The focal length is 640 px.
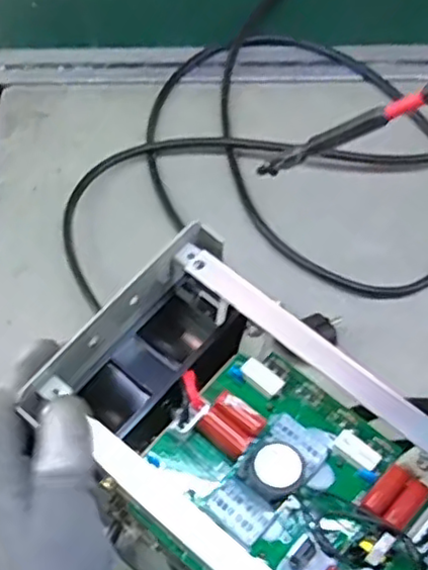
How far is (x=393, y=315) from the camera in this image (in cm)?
58.7

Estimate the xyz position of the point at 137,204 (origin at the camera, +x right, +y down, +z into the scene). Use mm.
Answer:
(-76, -73, 631)

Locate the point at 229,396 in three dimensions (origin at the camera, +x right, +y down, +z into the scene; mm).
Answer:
(7, 56, 317)

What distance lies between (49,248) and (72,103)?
0.162 m

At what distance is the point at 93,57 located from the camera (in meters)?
0.710

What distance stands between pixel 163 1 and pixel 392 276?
396 mm

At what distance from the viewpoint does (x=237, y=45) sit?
0.723 m

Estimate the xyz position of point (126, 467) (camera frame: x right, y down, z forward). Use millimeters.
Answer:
(-38, 81, 271)

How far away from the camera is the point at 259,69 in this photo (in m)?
0.722

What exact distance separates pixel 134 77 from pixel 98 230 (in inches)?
7.14

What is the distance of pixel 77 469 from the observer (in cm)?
25.0

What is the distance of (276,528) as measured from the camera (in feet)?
1.004

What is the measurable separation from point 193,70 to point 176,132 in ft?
0.281

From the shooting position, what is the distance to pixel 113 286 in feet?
1.955

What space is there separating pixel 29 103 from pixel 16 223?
0.459 feet

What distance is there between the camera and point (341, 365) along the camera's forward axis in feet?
0.999

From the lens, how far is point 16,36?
2.381ft
